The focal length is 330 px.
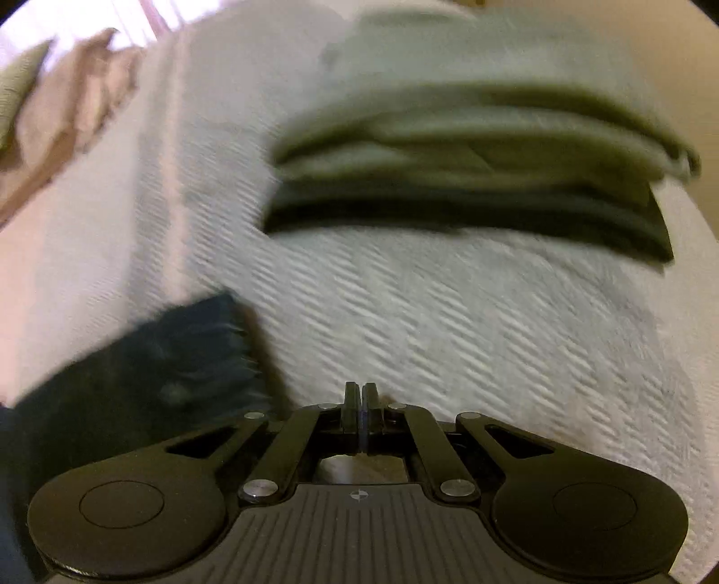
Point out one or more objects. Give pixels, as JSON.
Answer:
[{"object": "jeans", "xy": [153, 364]}]

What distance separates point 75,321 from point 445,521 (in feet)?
1.111

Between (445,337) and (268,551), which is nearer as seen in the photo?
(268,551)

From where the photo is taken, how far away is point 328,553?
1.67 inches

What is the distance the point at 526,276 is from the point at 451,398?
7.4 cm

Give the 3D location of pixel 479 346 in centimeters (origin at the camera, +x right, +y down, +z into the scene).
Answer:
(5.8, 1.5, 14.8)

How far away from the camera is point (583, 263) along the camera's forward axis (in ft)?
0.515

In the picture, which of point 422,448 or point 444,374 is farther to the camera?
point 444,374

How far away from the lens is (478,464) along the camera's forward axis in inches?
2.73

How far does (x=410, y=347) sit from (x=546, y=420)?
7.5 centimetres

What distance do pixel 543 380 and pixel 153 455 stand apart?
152mm

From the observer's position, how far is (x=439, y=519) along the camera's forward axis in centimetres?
4.9

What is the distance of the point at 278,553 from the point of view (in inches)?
1.63

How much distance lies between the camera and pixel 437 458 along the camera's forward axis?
6.8 cm

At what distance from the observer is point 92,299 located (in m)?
0.241

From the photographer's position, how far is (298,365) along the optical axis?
0.559 feet

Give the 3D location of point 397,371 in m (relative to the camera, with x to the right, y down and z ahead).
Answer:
(0.020, 0.028, 0.156)

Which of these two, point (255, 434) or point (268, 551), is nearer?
point (268, 551)
